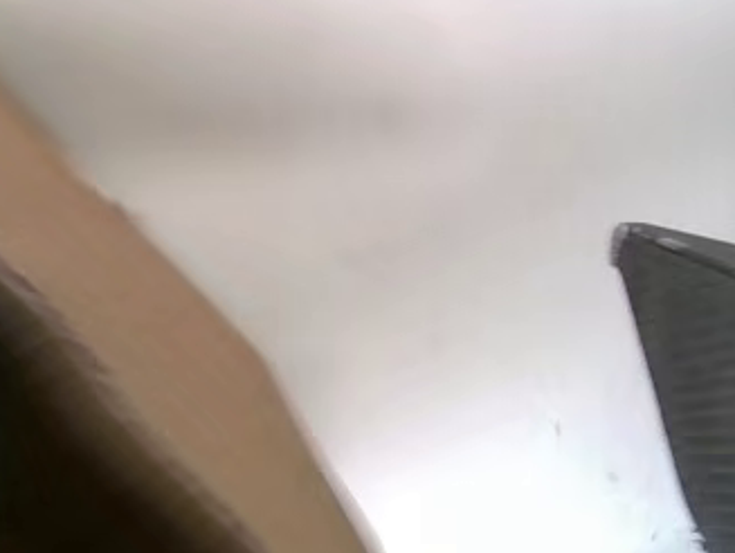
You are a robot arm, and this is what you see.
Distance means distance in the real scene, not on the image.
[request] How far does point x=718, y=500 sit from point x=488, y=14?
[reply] It's about 4.3 inches.
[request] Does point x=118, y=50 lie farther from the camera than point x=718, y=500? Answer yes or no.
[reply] Yes.
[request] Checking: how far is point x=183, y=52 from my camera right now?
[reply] The camera is 6.1 inches from point x=183, y=52.
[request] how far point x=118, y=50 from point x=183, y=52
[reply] The distance is about 0.5 inches.
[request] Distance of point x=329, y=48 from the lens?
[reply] That's 6.4 inches.
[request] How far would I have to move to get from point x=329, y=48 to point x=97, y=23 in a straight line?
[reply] They're about 1.7 inches apart.
